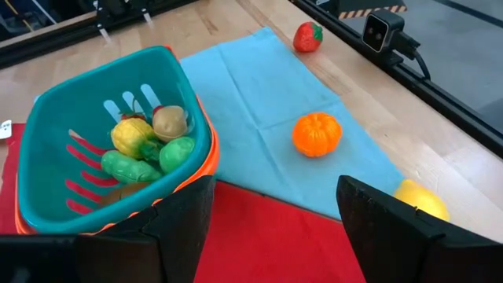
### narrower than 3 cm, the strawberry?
no

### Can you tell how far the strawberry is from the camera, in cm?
about 39.4 cm

